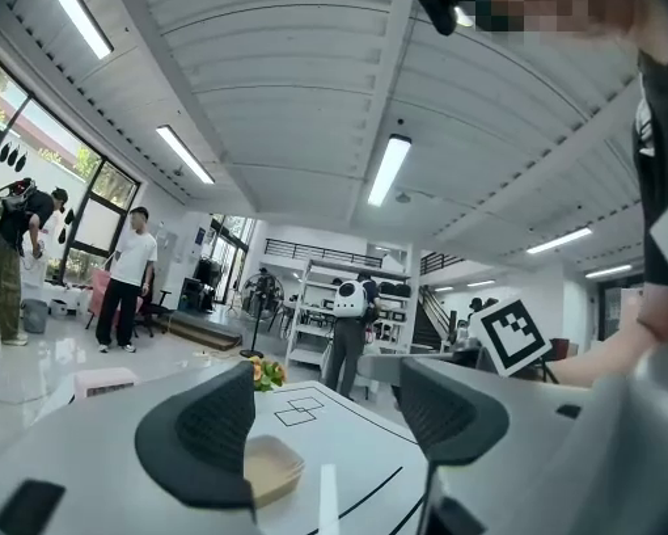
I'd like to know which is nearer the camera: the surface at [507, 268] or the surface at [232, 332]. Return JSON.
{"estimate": "surface at [232, 332]"}
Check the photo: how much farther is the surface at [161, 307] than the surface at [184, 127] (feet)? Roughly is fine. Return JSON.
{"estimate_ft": 3}
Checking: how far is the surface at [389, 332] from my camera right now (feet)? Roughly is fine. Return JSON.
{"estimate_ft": 11}
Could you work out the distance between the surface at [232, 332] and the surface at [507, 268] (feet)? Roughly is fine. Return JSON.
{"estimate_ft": 20}
